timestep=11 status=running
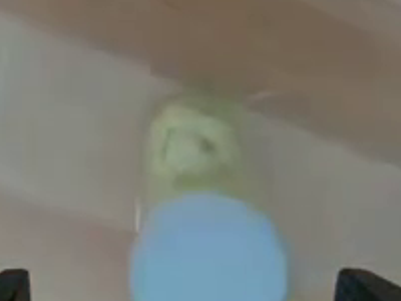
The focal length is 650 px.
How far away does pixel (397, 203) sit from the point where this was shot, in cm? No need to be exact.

Pixel (397, 203) sits about 18 centimetres away.

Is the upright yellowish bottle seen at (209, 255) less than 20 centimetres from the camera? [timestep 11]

Yes

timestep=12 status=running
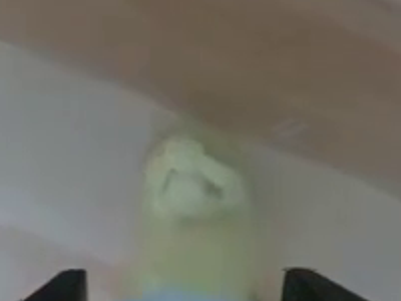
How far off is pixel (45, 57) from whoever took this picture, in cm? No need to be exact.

It's roughly 13 centimetres from the lens.

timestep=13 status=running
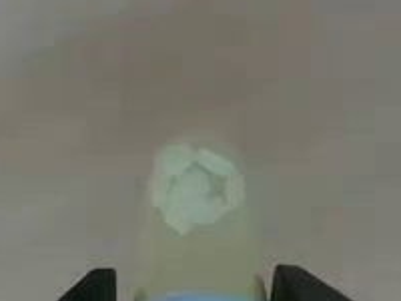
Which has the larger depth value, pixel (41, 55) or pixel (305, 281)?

Pixel (41, 55) is the more distant one.

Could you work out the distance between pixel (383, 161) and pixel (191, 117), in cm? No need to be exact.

roughly 5 centimetres

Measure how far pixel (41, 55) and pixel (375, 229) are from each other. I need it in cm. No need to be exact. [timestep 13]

Somewhere around 9 centimetres.

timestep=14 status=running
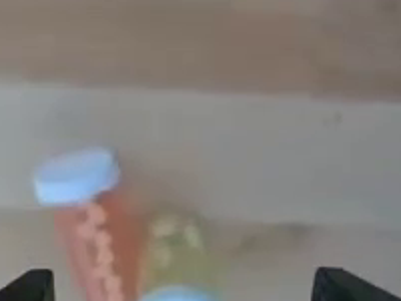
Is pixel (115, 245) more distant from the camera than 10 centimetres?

Yes

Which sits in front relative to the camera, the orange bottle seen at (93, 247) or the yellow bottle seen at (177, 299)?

The yellow bottle, by the look of it.

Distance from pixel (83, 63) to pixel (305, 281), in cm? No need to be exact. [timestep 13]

approx 8 centimetres

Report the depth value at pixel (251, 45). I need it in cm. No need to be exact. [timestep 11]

Depth: 16 centimetres.

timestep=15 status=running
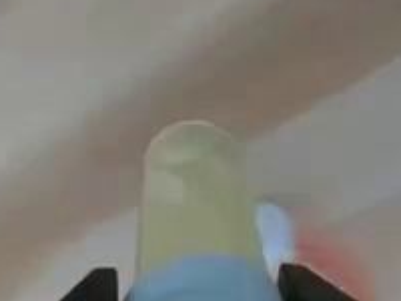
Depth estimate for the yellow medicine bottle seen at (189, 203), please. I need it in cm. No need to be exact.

10 centimetres from the camera.

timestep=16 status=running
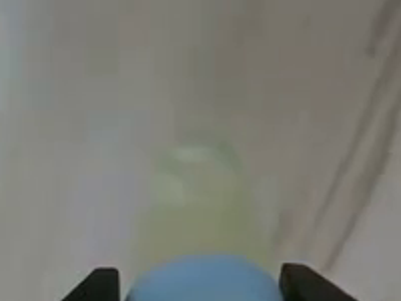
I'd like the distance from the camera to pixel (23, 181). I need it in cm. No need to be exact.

I'd estimate 18 centimetres.

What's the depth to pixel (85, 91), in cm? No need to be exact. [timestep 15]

Somewhere near 21 centimetres.

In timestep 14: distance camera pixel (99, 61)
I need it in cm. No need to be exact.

Around 20 centimetres.

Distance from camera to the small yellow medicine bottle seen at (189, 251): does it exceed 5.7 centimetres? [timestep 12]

Yes

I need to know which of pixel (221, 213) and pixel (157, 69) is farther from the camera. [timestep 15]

Pixel (157, 69) is further away.

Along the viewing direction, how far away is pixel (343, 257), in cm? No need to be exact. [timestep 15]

Its depth is about 25 centimetres.

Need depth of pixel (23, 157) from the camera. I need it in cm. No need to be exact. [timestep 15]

I'd estimate 23 centimetres.

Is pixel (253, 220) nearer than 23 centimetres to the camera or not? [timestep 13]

Yes

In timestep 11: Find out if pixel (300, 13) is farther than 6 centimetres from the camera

Yes

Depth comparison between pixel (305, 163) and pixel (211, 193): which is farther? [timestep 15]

Pixel (305, 163), by depth.

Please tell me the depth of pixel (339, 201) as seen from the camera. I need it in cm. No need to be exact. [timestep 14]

Approximately 23 centimetres.

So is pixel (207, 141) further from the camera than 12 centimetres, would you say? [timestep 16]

Yes

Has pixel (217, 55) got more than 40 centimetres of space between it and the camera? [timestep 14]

No

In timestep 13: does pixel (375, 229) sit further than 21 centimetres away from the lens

No

